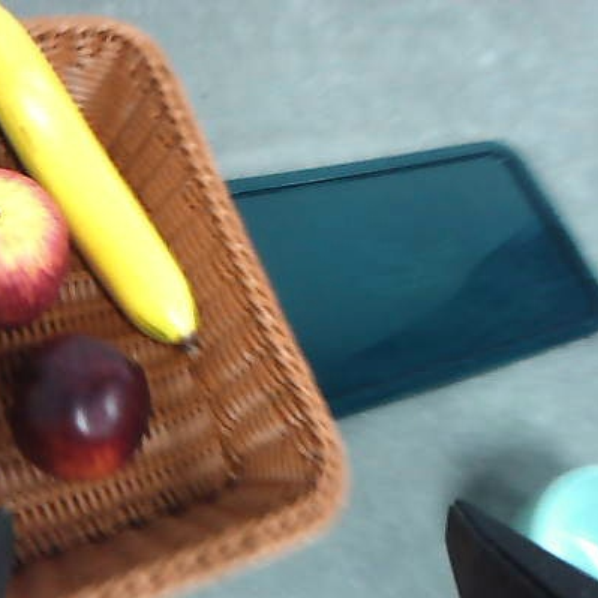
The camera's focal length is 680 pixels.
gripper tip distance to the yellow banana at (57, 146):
26.4 cm
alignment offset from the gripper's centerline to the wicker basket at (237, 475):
0.1 cm to the right, 10.2 cm down
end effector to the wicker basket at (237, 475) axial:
19.4 cm
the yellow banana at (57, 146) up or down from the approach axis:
up
